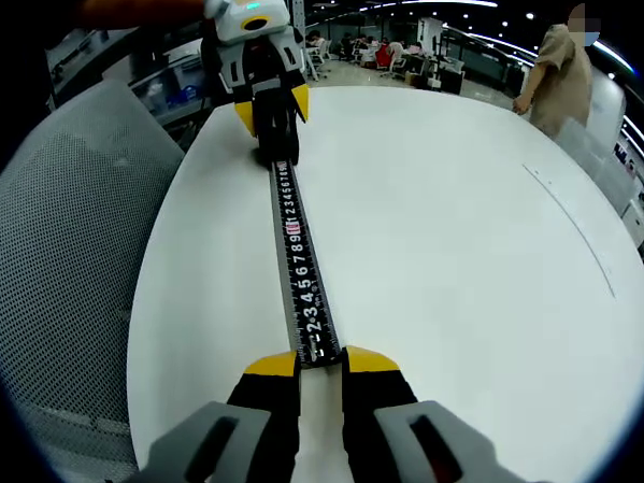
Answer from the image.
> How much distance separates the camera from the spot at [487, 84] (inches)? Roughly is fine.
approx. 147 in
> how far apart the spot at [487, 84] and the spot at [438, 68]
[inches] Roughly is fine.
approx. 85 in
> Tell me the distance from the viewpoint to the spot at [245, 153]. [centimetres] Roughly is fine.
approx. 28 cm
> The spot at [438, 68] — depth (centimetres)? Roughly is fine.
approx. 325 cm
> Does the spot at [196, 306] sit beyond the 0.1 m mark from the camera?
yes
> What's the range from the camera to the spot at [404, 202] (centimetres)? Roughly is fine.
approx. 21 cm
